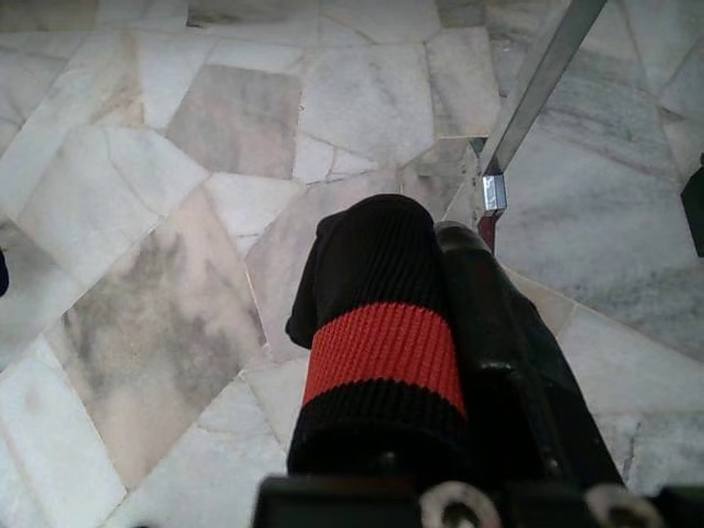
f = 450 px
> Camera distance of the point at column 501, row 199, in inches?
16.8 in.
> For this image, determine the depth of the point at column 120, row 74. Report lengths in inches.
37.6 in.
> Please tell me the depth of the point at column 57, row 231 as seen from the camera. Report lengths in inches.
32.9 in.
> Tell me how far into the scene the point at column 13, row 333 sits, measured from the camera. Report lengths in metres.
0.769 m.
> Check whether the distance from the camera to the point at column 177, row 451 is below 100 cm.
Yes.
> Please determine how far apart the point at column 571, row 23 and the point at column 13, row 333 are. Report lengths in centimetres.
92.5 cm.
